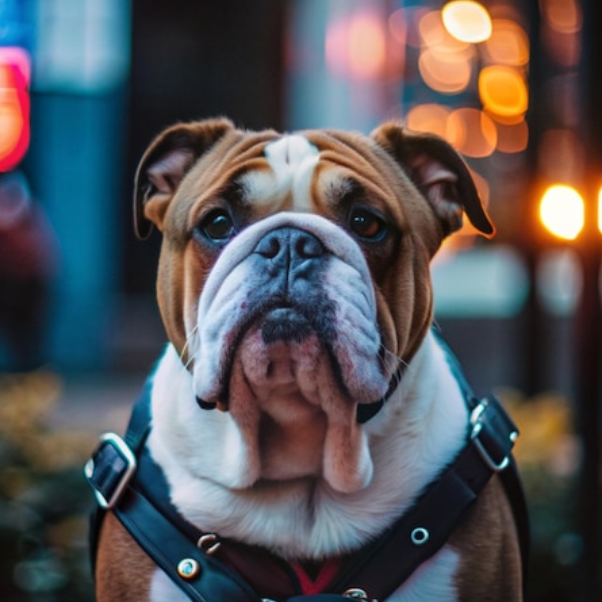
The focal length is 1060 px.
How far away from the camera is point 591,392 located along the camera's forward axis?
293 centimetres

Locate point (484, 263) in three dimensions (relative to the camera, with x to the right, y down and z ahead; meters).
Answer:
(1.74, -0.36, 10.04)

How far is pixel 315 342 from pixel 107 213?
29.8ft

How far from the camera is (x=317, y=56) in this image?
32.7ft

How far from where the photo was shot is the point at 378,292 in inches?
63.2

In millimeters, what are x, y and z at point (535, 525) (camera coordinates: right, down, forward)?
(745, 714, 3352)

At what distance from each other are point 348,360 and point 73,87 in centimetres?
910

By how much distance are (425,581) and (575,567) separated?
1.45 m

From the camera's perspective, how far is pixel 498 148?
9.13 meters

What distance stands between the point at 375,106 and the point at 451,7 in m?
1.18

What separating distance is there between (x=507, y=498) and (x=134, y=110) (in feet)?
31.4

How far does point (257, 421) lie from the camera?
1.62m

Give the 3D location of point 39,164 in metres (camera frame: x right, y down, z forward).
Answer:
(-2.49, -1.30, 10.13)

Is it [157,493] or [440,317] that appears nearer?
[157,493]

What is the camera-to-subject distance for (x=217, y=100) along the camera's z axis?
10.7m

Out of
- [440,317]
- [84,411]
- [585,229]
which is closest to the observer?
[585,229]

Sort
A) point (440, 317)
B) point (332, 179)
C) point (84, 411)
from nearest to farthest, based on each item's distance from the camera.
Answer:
point (332, 179) < point (84, 411) < point (440, 317)

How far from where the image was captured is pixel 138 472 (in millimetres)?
1701

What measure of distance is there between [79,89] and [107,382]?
2.90m

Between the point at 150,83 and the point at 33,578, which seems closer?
the point at 33,578

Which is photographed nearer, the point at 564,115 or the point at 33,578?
the point at 33,578

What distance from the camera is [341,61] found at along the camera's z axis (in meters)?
9.85

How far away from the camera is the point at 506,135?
906 cm
